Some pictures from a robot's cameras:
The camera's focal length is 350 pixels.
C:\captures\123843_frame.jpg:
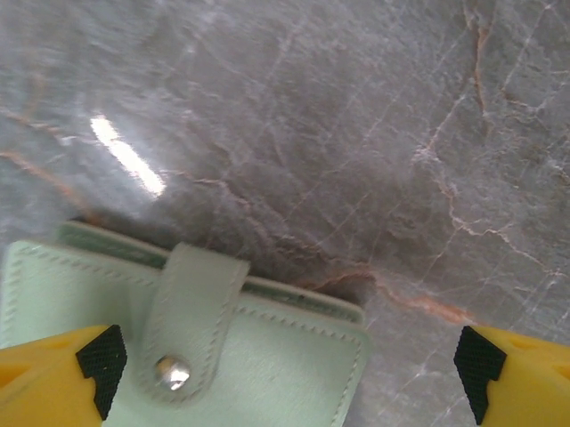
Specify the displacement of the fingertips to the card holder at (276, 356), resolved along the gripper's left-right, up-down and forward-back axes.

left: 0.4 centimetres, down: 1.2 centimetres, forward: 0.6 centimetres

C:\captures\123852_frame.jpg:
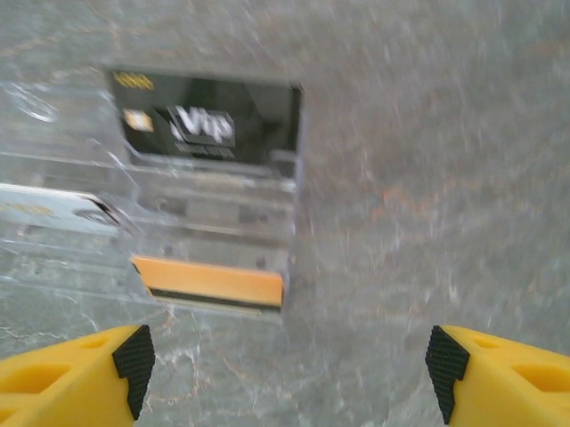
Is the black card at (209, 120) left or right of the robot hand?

left

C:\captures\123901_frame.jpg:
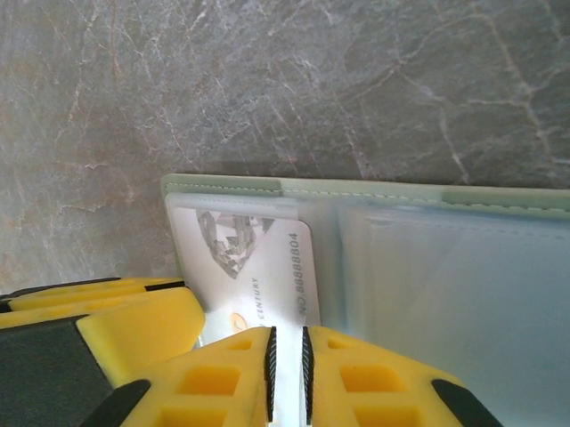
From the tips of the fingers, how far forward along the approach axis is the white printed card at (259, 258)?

2.2 centimetres

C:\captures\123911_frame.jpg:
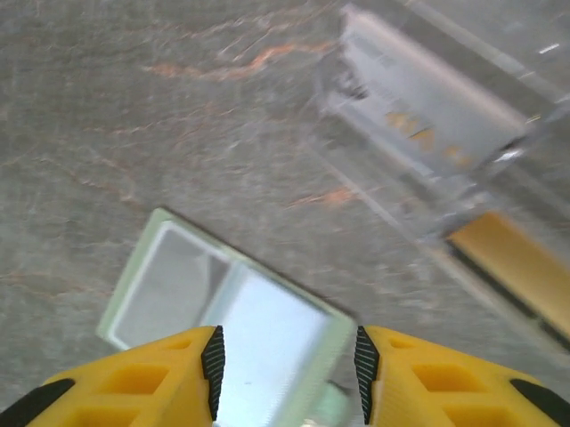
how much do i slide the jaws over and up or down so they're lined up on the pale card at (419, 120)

right: 6.1 centimetres, up: 3.9 centimetres

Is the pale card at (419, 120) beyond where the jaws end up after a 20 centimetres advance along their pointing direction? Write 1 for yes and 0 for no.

0

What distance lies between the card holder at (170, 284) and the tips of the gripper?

16.7 centimetres

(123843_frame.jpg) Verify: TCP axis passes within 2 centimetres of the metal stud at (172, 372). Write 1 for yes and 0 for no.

0

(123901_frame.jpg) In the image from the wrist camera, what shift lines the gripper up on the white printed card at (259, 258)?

left: 0.9 centimetres, up: 1.2 centimetres

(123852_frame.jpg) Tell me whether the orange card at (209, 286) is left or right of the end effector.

left

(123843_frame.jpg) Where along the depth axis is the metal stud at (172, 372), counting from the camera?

10.2 centimetres

